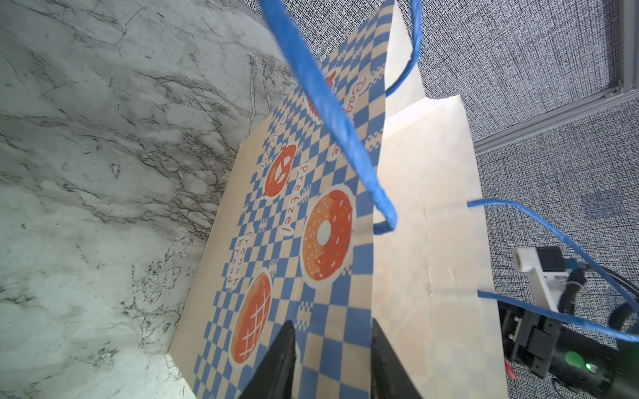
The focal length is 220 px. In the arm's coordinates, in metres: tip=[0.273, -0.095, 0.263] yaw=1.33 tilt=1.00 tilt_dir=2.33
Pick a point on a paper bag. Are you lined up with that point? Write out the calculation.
Paper bag: at (287, 262)
Going straight down, the gripper lands at: (325, 326)
Offset right in the image ≈ 0.002 m
Offset up in the image ≈ 0.027 m
Image right, in the arm's axes = (cos(yaw), sin(yaw)) = (cos(1.33), sin(1.33)) = (0.238, 0.971)
Image up, in the arm's axes = (-sin(yaw), cos(yaw)) = (-0.971, 0.238)
Move = offset right · image right + offset up · image up = 0.002 · (0.238, 0.971) + 0.027 · (-0.971, 0.238) = (-0.026, 0.008) m
Target = tip + move = (0.273, -0.095) + (-0.026, 0.008) = (0.247, -0.087) m
Length of the move = √((-0.026)² + 0.008²) = 0.027 m
Lined up (within 0.02 m)? 0.027 ≥ 0.02, so no
